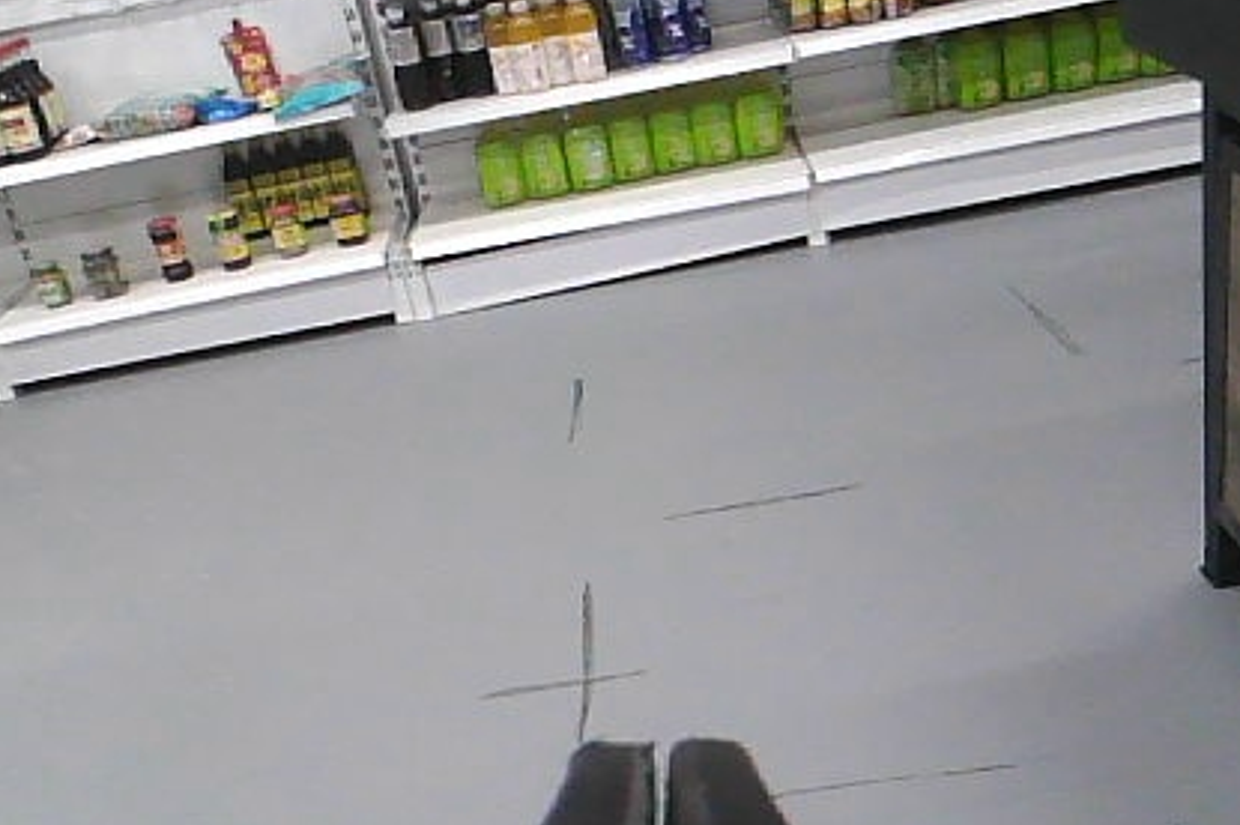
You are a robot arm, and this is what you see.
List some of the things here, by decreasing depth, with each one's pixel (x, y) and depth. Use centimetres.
- green bottle: [715, 144], 339.6 cm
- green bottle: [1026, 55], 338.7 cm
- green bottle: [500, 168], 338.2 cm
- green bottle: [542, 153], 337.8 cm
- white store shelf: [449, 228], 337.4 cm
- green bottle: [670, 127], 337.2 cm
- green bottle: [628, 136], 337.2 cm
- green bottle: [584, 141], 337.0 cm
- green bottle: [1071, 34], 336.6 cm
- green bottle: [760, 112], 336.6 cm
- small glass jar: [165, 234], 330.3 cm
- white store shelf: [757, 46], 322.5 cm

